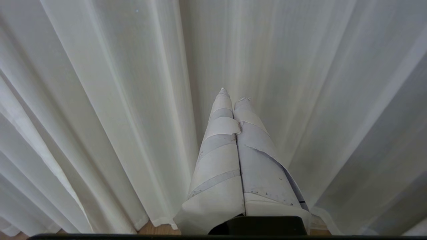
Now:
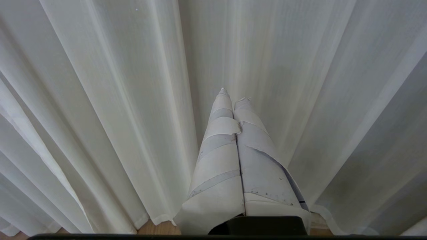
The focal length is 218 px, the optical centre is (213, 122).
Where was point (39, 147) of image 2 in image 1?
[40, 147]
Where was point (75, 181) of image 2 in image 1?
[76, 182]
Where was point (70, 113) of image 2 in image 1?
[71, 114]
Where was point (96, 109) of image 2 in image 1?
[97, 110]
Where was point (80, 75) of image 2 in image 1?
[81, 76]
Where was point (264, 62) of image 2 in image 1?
[264, 64]
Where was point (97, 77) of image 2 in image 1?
[98, 78]
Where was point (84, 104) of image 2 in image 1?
[85, 105]
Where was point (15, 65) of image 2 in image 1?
[17, 66]
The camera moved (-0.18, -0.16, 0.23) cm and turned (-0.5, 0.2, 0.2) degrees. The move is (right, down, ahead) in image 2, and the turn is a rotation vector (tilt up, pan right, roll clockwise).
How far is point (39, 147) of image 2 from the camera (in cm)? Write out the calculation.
Match in image 1: (40, 147)
Lens distortion: small
Without the rotation = (40, 147) rotated by (0.5, -0.2, -0.2) degrees = (39, 146)
Disparity in y = 146 − 147 = -1 px, too small to triangulate
Estimated depth ≈ 54.8 cm
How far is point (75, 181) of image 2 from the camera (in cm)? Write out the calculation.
Match in image 1: (76, 182)
Lens distortion: small
Without the rotation = (76, 182) rotated by (0.5, -0.2, -0.2) degrees = (75, 181)
Disparity in x = 75 − 75 = 0 px, too small to triangulate
Estimated depth ≈ 67.9 cm
